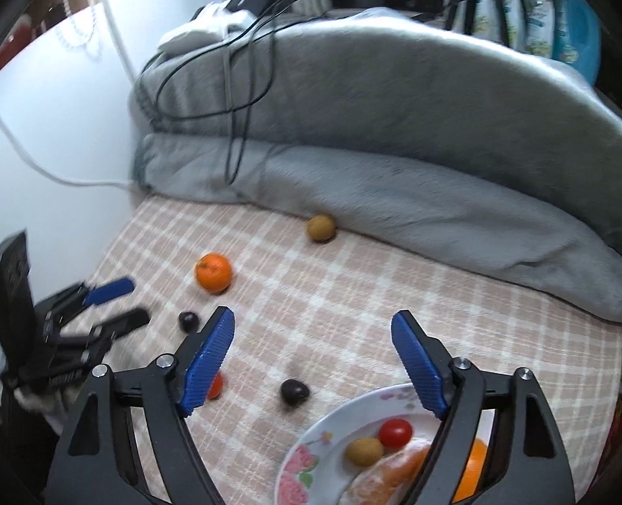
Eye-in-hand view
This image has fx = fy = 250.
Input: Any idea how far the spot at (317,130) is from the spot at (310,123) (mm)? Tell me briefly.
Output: Best guess: 11 mm.
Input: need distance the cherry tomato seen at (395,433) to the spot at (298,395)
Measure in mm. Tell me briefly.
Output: 80 mm
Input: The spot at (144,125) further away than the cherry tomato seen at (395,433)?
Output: yes
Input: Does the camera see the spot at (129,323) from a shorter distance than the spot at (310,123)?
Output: yes
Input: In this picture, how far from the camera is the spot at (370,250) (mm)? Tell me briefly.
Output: It's about 250 mm away.
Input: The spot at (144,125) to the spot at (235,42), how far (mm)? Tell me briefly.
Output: Roughly 266 mm in a straight line.
